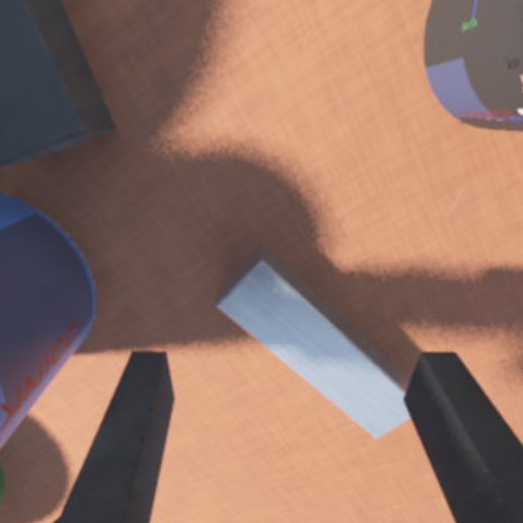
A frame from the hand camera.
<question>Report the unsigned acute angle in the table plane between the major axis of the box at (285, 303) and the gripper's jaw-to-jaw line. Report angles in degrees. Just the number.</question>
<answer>44</answer>
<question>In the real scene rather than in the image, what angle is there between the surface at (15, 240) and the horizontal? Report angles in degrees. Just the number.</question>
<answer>90</answer>
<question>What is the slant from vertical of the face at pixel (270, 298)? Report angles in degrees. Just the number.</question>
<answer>90</answer>
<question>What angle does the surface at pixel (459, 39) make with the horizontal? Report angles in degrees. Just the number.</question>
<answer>90</answer>
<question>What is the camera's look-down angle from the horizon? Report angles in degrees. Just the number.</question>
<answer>69</answer>
